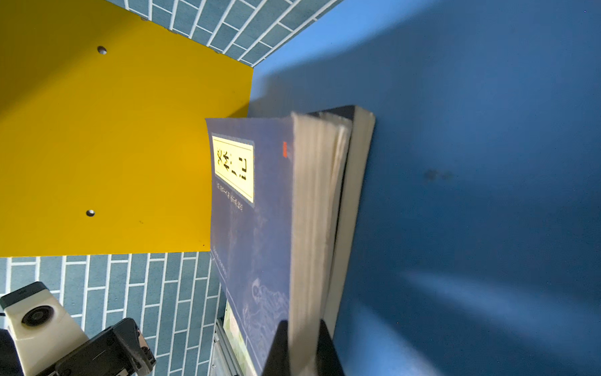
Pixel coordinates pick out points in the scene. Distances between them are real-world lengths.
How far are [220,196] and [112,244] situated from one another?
0.109 m

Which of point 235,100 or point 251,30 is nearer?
point 235,100

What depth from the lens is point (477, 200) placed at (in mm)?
77

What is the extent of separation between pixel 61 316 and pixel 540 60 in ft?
1.223

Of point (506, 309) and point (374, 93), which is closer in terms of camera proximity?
point (506, 309)

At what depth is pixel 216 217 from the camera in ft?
0.754

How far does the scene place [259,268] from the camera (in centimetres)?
12.5

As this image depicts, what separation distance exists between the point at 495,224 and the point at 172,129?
25.2 centimetres

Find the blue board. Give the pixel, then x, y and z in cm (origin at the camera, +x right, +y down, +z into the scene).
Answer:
[493, 167], at (6.3, -0.6, 7.4)

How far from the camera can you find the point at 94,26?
0.619ft

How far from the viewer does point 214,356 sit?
2.339ft

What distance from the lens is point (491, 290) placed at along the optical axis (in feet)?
0.232

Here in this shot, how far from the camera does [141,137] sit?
0.213 meters

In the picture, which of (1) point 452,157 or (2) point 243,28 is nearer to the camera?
(1) point 452,157

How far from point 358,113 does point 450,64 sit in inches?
1.45

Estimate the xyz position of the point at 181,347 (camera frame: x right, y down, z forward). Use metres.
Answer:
(-0.371, 0.466, 0.674)

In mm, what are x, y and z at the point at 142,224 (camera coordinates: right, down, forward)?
(-157, 34, 221)

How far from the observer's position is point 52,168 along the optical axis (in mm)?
183
